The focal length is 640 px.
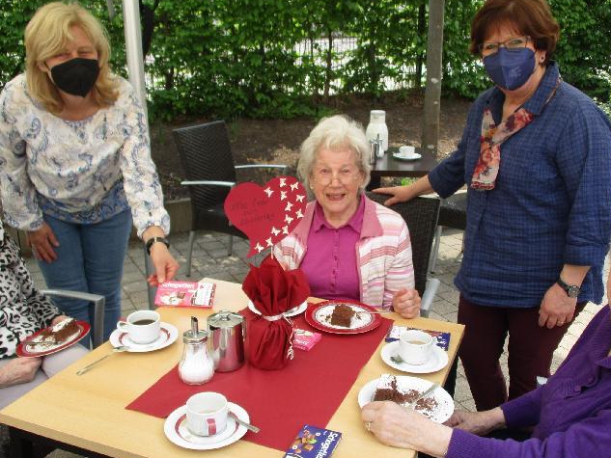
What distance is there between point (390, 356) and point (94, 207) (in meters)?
1.67

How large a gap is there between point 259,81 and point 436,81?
275 cm

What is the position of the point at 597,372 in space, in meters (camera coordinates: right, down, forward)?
(0.80, 0.40, 1.73)

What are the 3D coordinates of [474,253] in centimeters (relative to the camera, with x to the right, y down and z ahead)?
(69, 10, 258)

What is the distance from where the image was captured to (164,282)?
8.46ft

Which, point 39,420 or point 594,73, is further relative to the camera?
point 594,73

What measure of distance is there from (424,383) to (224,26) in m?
6.03

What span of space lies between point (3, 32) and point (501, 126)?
5265mm

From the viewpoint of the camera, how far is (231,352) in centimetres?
201

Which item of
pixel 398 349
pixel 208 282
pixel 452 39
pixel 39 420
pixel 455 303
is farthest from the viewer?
pixel 452 39

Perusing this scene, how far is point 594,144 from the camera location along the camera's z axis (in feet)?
7.13

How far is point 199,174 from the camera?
474 centimetres

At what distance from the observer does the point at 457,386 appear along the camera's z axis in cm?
346

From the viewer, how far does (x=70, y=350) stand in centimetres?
246

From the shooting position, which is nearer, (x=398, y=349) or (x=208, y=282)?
(x=398, y=349)

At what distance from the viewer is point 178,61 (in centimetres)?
715

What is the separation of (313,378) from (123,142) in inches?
59.4

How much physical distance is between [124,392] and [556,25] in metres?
1.92

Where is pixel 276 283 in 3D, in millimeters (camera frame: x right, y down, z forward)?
(-90, 173, 2003)

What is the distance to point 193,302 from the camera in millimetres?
2493

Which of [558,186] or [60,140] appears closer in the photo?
[558,186]

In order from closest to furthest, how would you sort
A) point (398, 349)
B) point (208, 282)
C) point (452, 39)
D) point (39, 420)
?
point (39, 420) < point (398, 349) < point (208, 282) < point (452, 39)

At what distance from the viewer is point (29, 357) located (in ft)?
7.54
